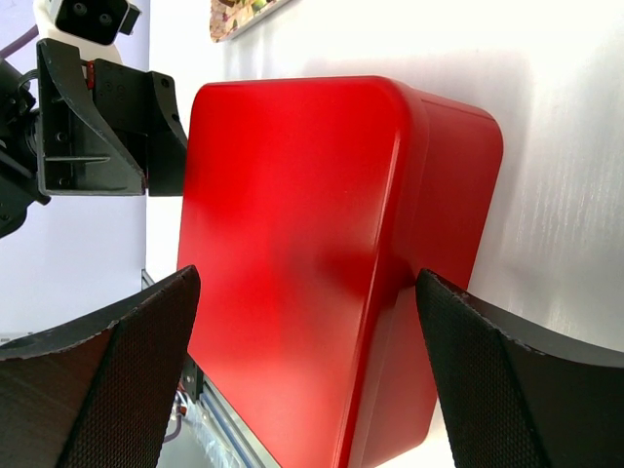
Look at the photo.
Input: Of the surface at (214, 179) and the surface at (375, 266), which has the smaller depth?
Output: The surface at (375, 266).
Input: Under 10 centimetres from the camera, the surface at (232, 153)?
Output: No.
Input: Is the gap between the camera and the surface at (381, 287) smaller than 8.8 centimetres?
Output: No.
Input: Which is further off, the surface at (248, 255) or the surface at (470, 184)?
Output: The surface at (248, 255).
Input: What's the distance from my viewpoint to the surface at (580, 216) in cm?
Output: About 13.5 centimetres.
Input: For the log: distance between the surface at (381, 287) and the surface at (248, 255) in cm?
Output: About 8.3 centimetres.
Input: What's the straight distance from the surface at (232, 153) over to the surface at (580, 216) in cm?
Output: About 15.9 centimetres.
